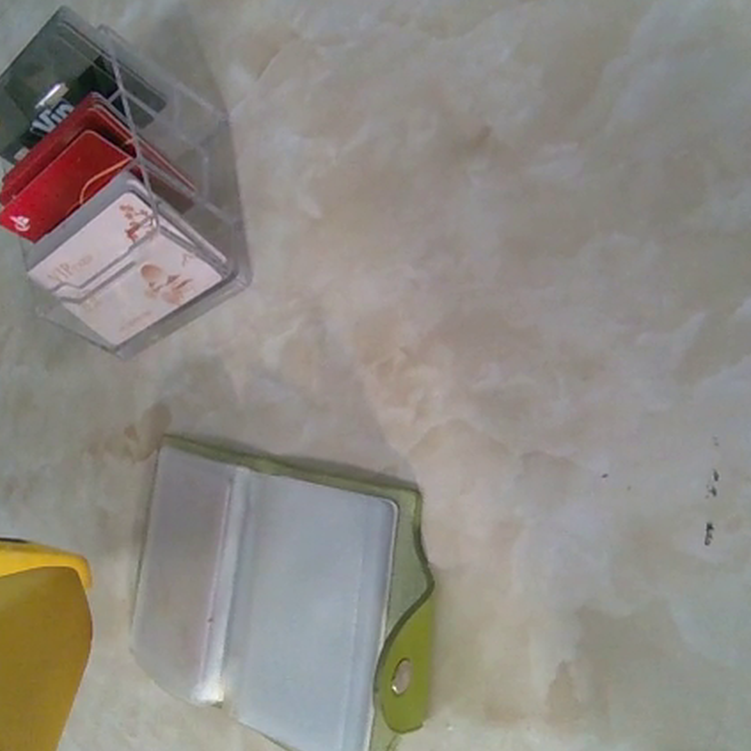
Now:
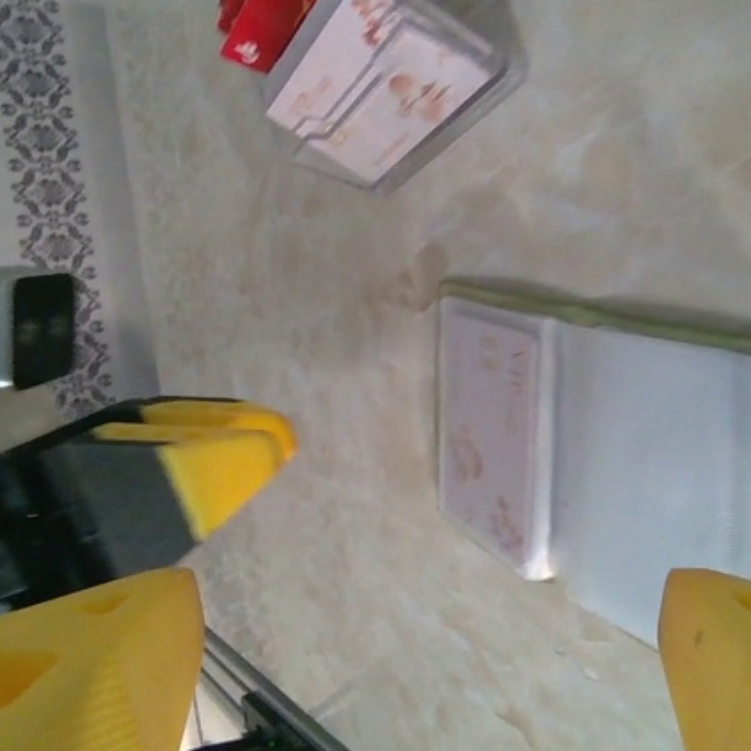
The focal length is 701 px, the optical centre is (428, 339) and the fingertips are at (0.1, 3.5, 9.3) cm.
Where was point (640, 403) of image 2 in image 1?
[300, 536]
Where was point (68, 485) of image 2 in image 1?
out of view
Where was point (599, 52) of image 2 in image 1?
[301, 275]
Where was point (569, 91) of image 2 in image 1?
[278, 299]
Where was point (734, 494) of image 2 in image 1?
[359, 603]
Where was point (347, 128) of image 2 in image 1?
[99, 298]
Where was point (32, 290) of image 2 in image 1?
out of view
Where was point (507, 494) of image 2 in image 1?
[188, 623]
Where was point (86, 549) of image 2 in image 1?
out of view
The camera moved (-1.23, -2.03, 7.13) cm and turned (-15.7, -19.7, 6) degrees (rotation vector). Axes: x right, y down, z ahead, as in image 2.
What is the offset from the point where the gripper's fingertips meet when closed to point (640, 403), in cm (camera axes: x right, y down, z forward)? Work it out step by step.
Match in image 1: (300, 536)
Lens distortion: small
Without the rotation = (300, 536) rotated by (15.7, 19.7, -6) degrees = (555, 337)
Disparity in x = 555 - 640 = -85 px
Pixels from centre = 555 - 428 = 127 px
Depth = (focal length * move right - pixels from centre * move ahead) / disparity = (701 * (-1.23) - 127 * 7.13) / (-85) = (-862.23 - 905.51) / (-85) = -1767.74 / (-85) = 20.8 cm
Right of the camera = (x - centre x) * depth / focal length = (640 - 428) * 20.8 / 701 = 6.3 cm
Down from the camera = (y - centre y) * depth / focal length = (403 - 339) * 20.8 / 701 = 1.9 cm
Offset = (right, down, depth) - fingertips = (6.3, 1.9, 20.8) - (0.1, 3.5, 9.3) = (6.2, -1.6, 11.5) cm
Between the fingers? no
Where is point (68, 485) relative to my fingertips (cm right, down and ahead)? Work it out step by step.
Match in image 1: out of view, so can't triangulate
Depth: about 23.5 cm
Right of the camera = (x - centre x) * depth / focal length = (68 - 428) * 23.5 / 701 = -12.1 cm
Down from the camera = (y - centre y) * depth / focal length = (485 - 339) * 23.5 / 701 = 4.9 cm
Offset = (right, down, depth) - fingertips = (-12.1, 4.9, 23.5) - (0.1, 3.5, 9.3) = (-12.2, 1.4, 14.2) cm
Between the fingers? no
